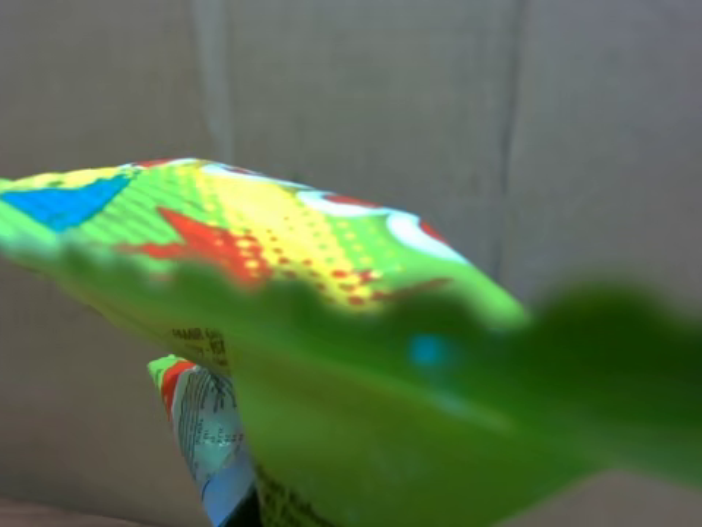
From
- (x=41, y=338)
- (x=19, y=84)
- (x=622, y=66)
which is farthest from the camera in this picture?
(x=41, y=338)

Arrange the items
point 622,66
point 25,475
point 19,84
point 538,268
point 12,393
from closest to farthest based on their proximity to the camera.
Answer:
point 622,66, point 538,268, point 19,84, point 12,393, point 25,475

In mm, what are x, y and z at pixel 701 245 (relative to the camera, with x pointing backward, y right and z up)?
(-207, 149, 8)

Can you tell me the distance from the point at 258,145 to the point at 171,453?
0.21 metres

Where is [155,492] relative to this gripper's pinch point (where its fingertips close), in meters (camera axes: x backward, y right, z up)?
(-0.221, -0.129, -0.121)

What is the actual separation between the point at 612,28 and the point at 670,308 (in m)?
0.12

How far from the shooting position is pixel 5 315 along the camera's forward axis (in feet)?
0.98

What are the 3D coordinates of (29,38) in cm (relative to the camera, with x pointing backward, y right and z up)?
(-23.7, -16.7, 11.7)

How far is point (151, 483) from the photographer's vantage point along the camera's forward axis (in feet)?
1.03

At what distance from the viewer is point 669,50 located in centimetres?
18.9

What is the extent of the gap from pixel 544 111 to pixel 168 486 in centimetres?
31.5

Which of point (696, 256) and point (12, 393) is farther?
point (12, 393)

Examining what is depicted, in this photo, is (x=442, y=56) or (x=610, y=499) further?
(x=610, y=499)

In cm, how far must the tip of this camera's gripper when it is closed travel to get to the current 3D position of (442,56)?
17.0

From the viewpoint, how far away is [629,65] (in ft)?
0.63

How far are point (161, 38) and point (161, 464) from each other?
0.846 ft

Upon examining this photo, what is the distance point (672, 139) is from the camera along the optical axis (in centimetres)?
19.7

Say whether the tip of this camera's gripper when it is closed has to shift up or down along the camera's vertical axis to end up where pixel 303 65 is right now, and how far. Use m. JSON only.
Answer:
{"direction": "up", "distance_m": 0.125}

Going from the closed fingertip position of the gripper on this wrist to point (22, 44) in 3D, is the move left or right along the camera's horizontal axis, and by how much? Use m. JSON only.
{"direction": "left", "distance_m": 0.168}

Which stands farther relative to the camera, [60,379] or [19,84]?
[60,379]

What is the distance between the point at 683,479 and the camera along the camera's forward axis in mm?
239

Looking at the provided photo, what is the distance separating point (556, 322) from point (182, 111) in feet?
0.69

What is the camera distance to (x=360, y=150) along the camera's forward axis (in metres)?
0.22

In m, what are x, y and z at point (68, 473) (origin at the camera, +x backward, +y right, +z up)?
(-0.329, -0.203, -0.150)

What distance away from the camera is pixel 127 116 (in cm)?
23.9

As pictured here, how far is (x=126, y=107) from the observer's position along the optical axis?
238mm

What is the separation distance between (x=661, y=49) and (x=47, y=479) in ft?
1.46
